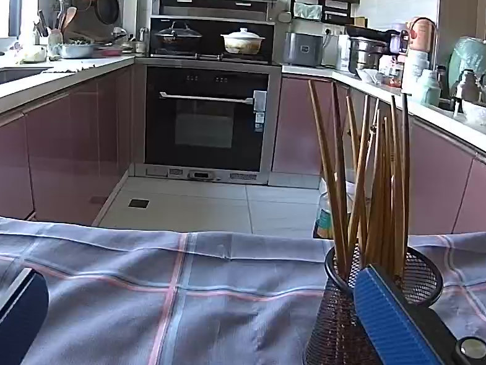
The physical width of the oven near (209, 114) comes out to 2.7 ft.
